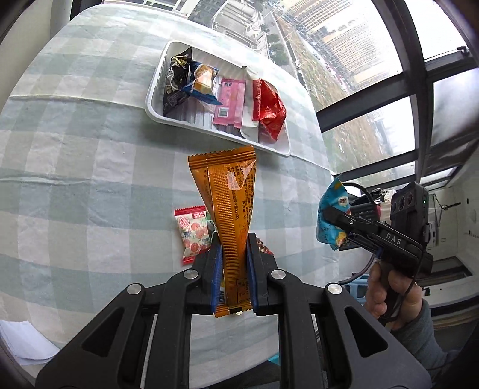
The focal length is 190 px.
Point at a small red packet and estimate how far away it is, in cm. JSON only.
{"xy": [190, 219], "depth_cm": 22.6}
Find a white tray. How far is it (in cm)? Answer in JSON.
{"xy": [190, 115], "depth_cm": 26.8}
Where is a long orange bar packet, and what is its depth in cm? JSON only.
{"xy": [223, 176], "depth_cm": 10.5}
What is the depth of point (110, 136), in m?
0.193
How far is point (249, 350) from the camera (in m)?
0.238
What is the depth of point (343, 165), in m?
1.784
